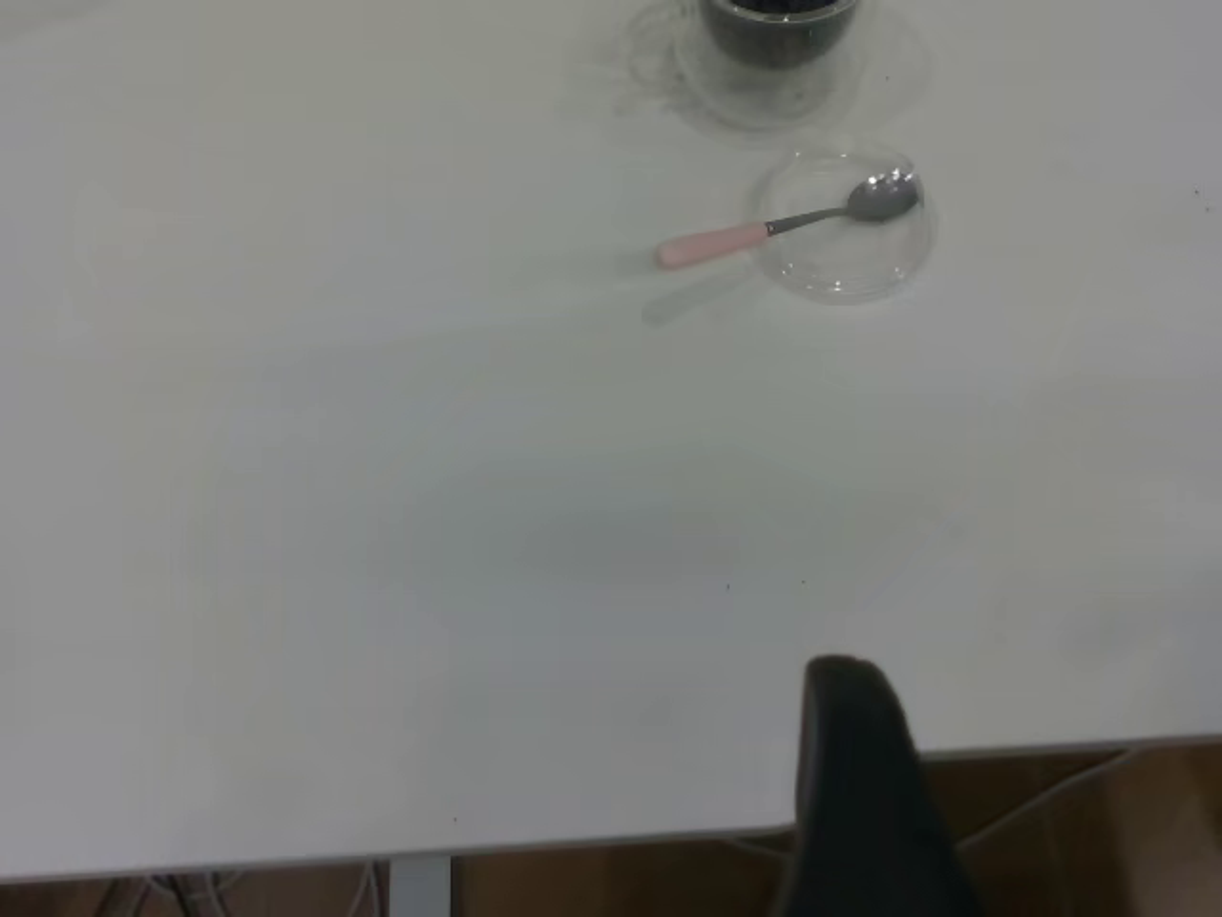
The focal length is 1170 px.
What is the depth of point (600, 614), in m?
0.49
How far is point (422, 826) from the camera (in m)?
0.45
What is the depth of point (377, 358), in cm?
54.1
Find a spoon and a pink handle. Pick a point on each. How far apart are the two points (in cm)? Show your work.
Spoon: pixel (884, 195), depth ≈ 56.6 cm
Pink handle: pixel (690, 249), depth ≈ 55.9 cm
Gap across the image ≈ 9.8 cm
Depth gap = 56.6 - 55.9 = 0.7 cm
Straight-line distance = √(gap across the image² + depth gap²) = √(9.8² + 0.7²) = 9.8 cm
